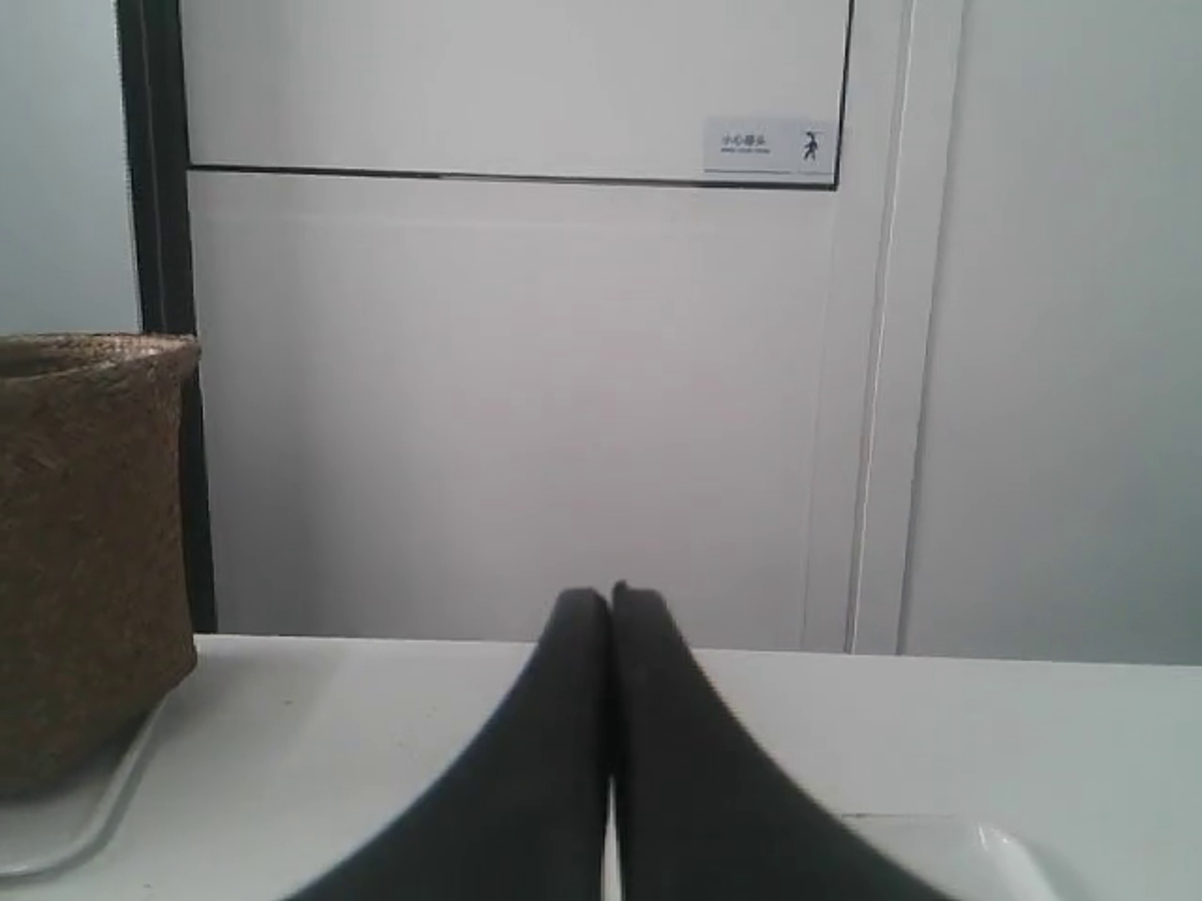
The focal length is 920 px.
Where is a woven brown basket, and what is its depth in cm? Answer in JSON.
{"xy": [85, 545], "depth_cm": 53.2}
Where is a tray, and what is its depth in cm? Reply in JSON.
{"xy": [968, 855], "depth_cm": 50.2}
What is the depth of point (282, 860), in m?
0.498
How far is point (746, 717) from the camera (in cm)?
63.6
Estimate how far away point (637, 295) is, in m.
1.047
